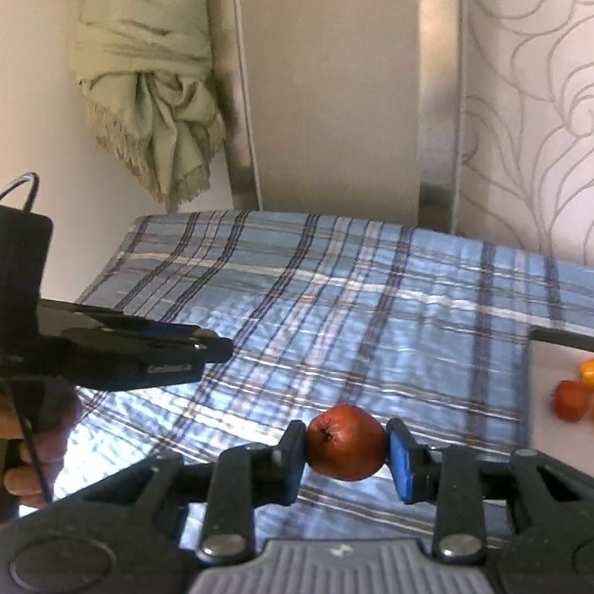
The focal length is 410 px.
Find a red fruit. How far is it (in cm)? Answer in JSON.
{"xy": [347, 444], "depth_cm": 12.1}
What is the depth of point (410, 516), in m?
0.243
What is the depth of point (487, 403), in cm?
31.7
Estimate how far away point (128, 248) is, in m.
0.570
